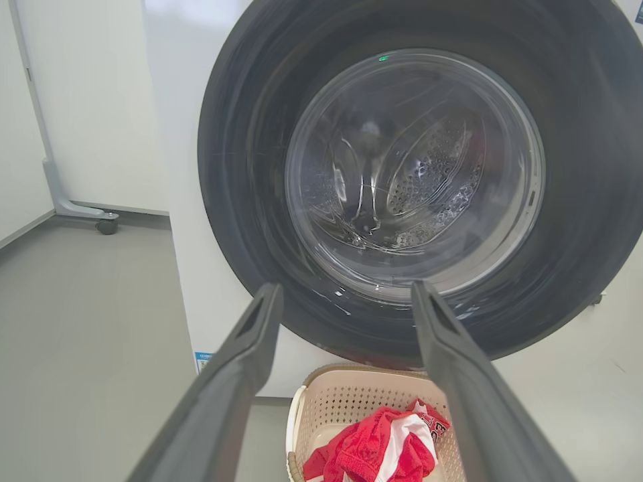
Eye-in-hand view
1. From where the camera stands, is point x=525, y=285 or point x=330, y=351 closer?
point x=525, y=285
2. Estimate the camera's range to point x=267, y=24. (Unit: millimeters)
316 mm
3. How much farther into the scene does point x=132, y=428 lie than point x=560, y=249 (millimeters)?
149 mm
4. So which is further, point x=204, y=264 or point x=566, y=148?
point x=204, y=264
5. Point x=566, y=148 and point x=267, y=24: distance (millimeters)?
318 mm
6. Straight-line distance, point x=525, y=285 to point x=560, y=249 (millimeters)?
56 mm
